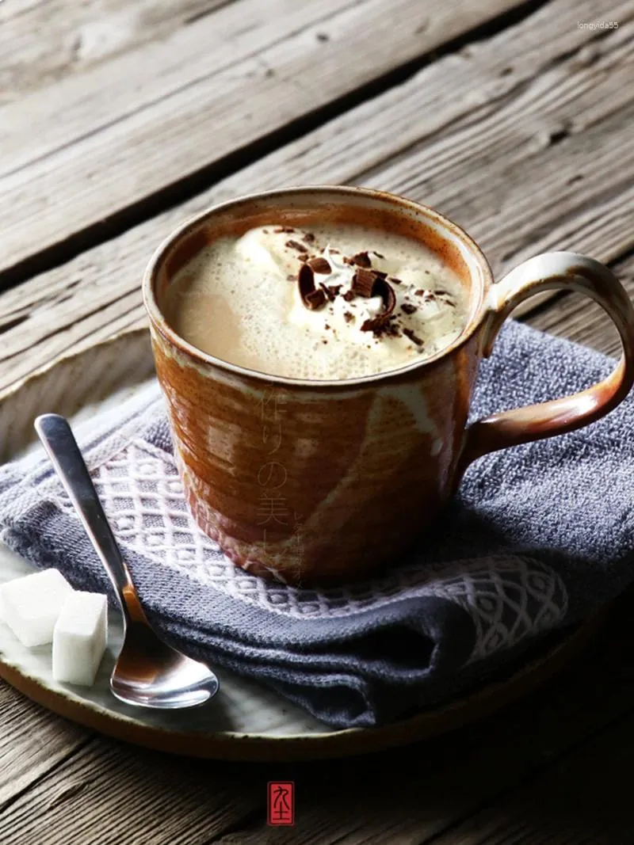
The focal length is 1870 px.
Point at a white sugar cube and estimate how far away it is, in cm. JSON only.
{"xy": [79, 638], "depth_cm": 49.4}
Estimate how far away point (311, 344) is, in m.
0.52
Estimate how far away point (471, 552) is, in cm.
53.1
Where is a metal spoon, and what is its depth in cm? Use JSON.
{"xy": [141, 642], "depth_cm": 51.2}
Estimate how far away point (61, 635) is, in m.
0.49
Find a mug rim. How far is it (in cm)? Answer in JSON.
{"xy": [311, 382], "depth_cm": 48.7}
